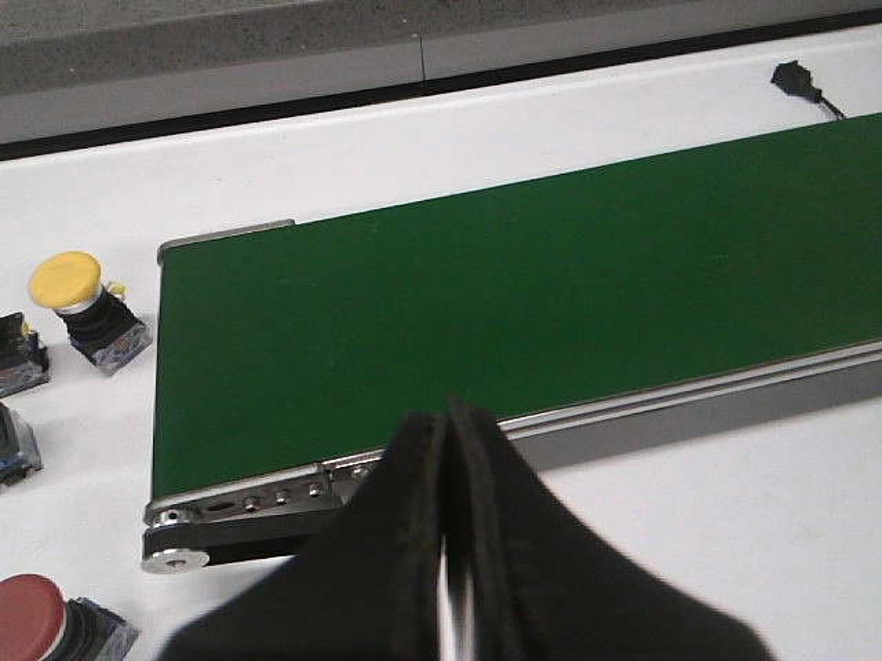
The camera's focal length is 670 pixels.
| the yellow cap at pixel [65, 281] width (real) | 3.6 cm |
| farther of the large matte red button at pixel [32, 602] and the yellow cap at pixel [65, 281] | The yellow cap |
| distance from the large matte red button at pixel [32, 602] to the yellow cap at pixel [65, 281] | 16.9 cm |
